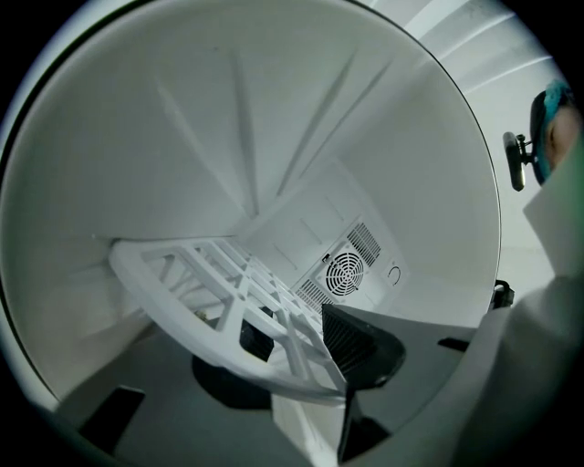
<question>Work out how far the round fan grille near (x=345, y=272) is from the camera's viewpoint. (Unit: m) Digits only.</question>
<answer>0.231</answer>
<question>Depth estimate for the spot at (x=404, y=271), please. (Unit: m) Digits only.</question>
<answer>0.276</answer>
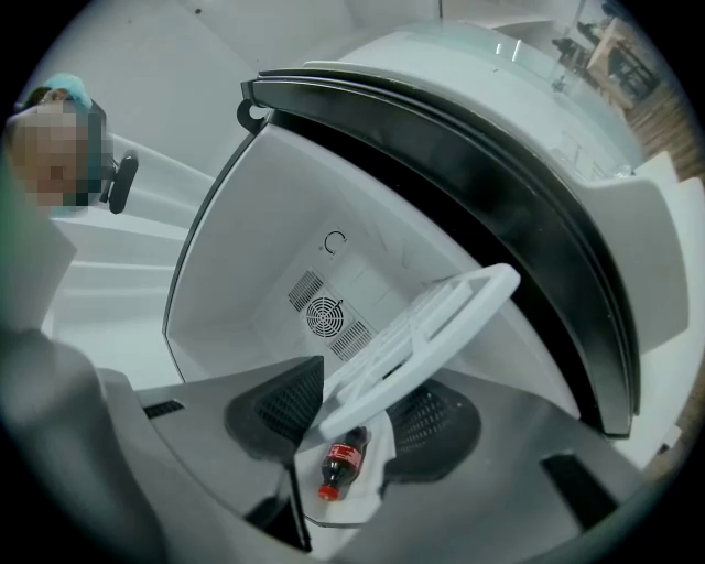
<question>Work out how far the spot at (x=272, y=248) is from the camera's viewpoint. (Unit: m) Digits only.</question>
<answer>0.268</answer>
<question>Depth estimate for the spot at (x=355, y=310), please. (Unit: m) Digits only.</question>
<answer>0.302</answer>
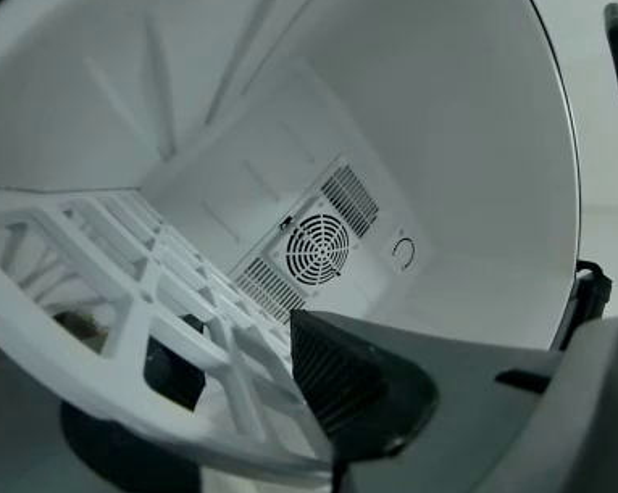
<question>Work out how far the fan grille near (x=320, y=250) is from the camera's viewpoint. (Unit: m) Digits only.</question>
<answer>0.275</answer>
<question>Depth estimate for the spot at (x=276, y=313), please. (Unit: m) Digits only.</question>
<answer>0.276</answer>
